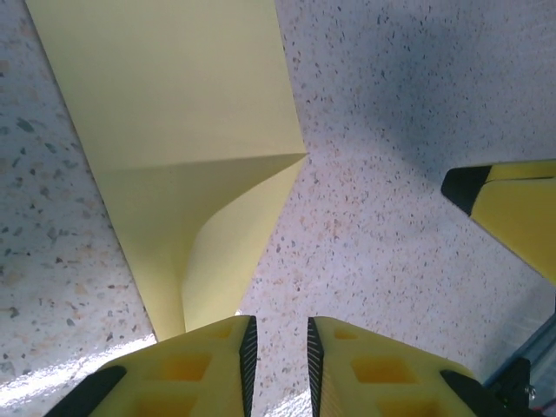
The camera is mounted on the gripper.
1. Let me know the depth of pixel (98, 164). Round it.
Pixel (98, 164) sits about 5 inches away.
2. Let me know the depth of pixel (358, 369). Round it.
Pixel (358, 369) sits about 3 inches away.
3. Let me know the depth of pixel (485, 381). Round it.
Pixel (485, 381) sits about 14 inches away.
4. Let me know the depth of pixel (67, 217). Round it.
Pixel (67, 217) sits about 5 inches away.
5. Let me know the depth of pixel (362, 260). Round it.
Pixel (362, 260) sits about 8 inches away.
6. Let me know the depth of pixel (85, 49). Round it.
Pixel (85, 49) sits about 5 inches away.
